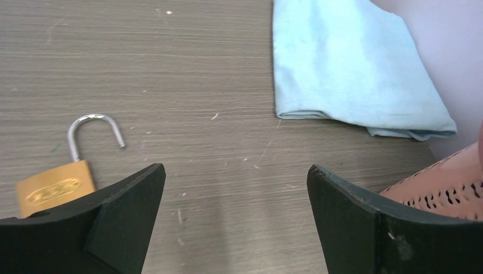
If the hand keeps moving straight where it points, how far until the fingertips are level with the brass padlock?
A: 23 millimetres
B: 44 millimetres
B
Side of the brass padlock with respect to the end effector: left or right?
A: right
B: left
B
